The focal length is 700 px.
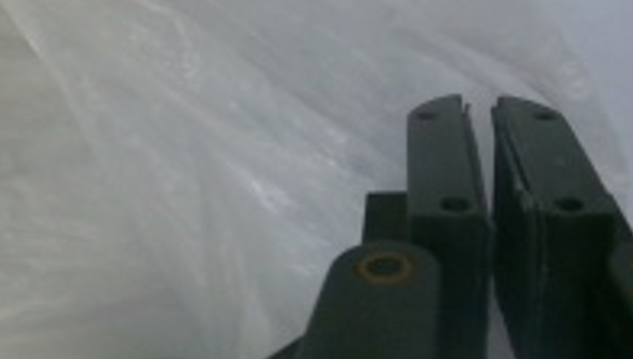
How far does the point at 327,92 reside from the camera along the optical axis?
13.2cm

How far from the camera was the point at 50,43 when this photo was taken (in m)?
0.140

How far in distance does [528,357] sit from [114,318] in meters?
0.069

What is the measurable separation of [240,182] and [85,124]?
0.032m

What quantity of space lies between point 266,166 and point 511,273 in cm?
5.7

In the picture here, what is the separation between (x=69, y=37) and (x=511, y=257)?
0.100 metres

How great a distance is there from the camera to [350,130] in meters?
0.129

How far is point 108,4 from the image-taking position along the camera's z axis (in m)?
0.145

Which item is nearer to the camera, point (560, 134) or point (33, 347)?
point (560, 134)

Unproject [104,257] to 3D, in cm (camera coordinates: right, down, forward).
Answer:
(-3.4, 1.2, 12.4)

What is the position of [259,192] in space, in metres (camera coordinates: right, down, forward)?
(-0.009, 0.002, 0.126)

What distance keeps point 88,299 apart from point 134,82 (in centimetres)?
4.1

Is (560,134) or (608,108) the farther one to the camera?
(608,108)

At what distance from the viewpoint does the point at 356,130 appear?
129 mm

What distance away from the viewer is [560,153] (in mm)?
85

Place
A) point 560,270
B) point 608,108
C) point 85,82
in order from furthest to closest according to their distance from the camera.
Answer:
point 85,82, point 608,108, point 560,270

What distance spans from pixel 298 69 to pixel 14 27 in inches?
2.28

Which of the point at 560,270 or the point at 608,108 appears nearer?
the point at 560,270

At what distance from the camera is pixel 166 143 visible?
13.1cm

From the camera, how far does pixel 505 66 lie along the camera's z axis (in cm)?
11.9

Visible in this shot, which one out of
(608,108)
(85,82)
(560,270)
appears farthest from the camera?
(85,82)

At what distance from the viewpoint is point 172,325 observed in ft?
0.392

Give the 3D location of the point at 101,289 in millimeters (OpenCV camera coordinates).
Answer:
(-34, 17, 121)
